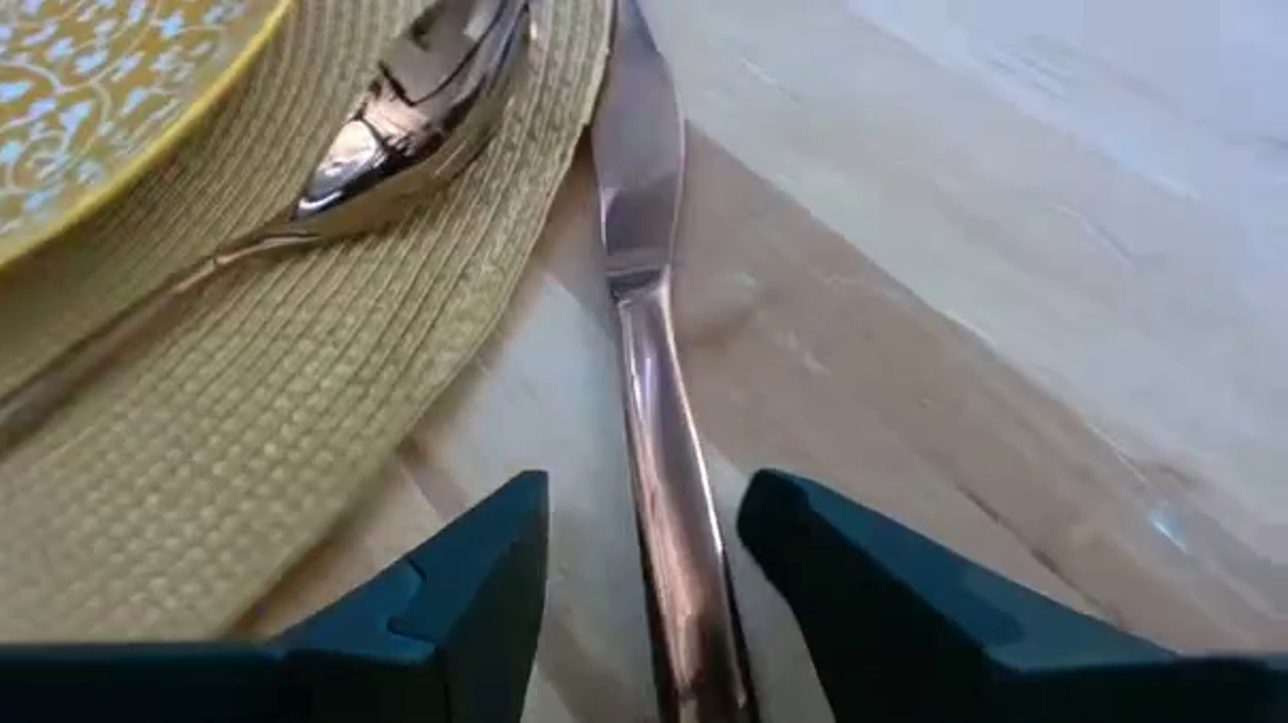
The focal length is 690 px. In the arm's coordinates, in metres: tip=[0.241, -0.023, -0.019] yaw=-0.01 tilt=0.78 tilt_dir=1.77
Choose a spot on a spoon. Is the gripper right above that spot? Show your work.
Spoon: pixel (414, 135)
Spot straight below the gripper: (671, 504)
Gap right in the image ≈ -0.045 m
Gap up in the image ≈ 0.069 m
Image right, in the arm's axes = (cos(yaw), sin(yaw)) = (cos(-0.01), sin(-0.01)) = (1.000, -0.010)
Image up, in the arm's axes = (-sin(yaw), cos(yaw)) = (0.010, 1.000)
Move = gap right × image right + gap up × image up = -0.045 × (1.000, -0.010) + 0.069 × (0.010, 1.000) = (-0.044, 0.069) m
New position = tip + move = (0.241, -0.023) + (-0.044, 0.069) = (0.197, 0.046) m
Length of the move = √((-0.044)² + 0.069²) = 0.082 m
Lined up (within 0.02 m)? 0.082 ≥ 0.02, so no
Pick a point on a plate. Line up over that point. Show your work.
Plate: pixel (73, 84)
Spot straight below the gripper: (671, 504)
Gap right in the image ≈ -0.135 m
Gap up in the image ≈ 0.102 m
Image right, in the arm's axes = (cos(yaw), sin(yaw)) = (cos(-0.01), sin(-0.01)) = (1.000, -0.010)
Image up, in the arm's axes = (-sin(yaw), cos(yaw)) = (0.010, 1.000)
Move = gap right × image right + gap up × image up = -0.135 × (1.000, -0.010) + 0.102 × (0.010, 1.000) = (-0.134, 0.103) m
New position = tip + move = (0.241, -0.023) + (-0.134, 0.103) = (0.107, 0.080) m
Length of the move = √((-0.134)² + 0.103²) = 0.169 m
Lined up to begin with (within 0.02 m)? 0.169 ≥ 0.02, so no
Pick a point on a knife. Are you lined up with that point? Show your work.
Knife: pixel (706, 707)
Spot straight below the gripper: (671, 504)
Gap right in the image ≈ 0.004 m
Gap up in the image ≈ -0.029 m
Image right, in the arm's axes = (cos(yaw), sin(yaw)) = (cos(-0.01), sin(-0.01)) = (1.000, -0.010)
Image up, in the arm's axes = (-sin(yaw), cos(yaw)) = (0.010, 1.000)
Move = gap right × image right + gap up × image up = 0.004 × (1.000, -0.010) + (-0.029) × (0.010, 1.000) = (0.004, -0.029) m
New position = tip + move = (0.241, -0.023) + (0.004, -0.029) = (0.245, -0.052) m
Length of the move = √(0.004² + (-0.029)²) = 0.029 m
Lined up (within 0.02 m)? 0.029 ≥ 0.02, so no
